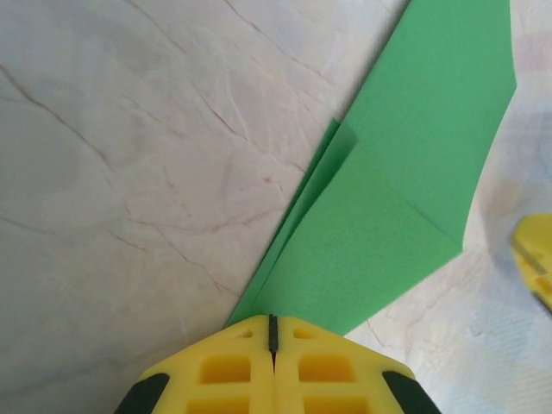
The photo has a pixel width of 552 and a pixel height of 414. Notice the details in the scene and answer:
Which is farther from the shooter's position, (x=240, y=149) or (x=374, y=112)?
(x=374, y=112)

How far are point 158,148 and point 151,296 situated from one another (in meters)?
0.032

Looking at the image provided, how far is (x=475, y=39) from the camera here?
0.144m

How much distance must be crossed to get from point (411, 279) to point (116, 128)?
127 millimetres

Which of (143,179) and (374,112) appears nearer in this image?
(143,179)

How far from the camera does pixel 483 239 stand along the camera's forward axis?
189 mm

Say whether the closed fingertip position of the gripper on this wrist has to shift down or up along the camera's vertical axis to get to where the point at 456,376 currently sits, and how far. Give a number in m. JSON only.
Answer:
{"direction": "down", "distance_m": 0.065}

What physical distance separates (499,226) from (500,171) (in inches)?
1.43

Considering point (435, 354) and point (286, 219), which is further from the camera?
point (435, 354)

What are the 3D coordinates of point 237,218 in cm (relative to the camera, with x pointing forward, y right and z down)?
(8.4, -0.8, 0.3)

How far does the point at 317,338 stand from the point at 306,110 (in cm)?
5.8

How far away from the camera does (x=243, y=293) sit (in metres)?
0.088

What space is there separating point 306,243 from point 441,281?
9.9cm

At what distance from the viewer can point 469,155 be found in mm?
159

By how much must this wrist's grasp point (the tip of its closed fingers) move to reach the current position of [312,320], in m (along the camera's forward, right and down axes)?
(0.014, 0.012, 0.000)

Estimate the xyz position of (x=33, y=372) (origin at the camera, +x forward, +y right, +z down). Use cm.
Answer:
(6.1, -4.3, 3.0)

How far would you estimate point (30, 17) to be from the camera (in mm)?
53

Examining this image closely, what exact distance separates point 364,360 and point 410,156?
0.085 metres

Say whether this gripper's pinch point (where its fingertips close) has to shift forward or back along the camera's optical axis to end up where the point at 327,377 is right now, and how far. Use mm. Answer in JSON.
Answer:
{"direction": "back", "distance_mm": 20}

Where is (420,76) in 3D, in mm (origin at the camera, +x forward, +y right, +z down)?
(122, 54, -48)

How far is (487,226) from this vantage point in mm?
189

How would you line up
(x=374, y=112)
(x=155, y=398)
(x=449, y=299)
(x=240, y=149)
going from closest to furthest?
1. (x=155, y=398)
2. (x=240, y=149)
3. (x=374, y=112)
4. (x=449, y=299)

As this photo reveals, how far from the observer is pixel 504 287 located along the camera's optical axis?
22.9 cm

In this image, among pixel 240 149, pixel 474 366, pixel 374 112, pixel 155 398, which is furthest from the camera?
pixel 474 366

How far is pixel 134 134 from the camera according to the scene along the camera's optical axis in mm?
65

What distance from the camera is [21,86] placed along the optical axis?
0.176 feet

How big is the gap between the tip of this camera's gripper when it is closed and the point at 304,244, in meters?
0.027
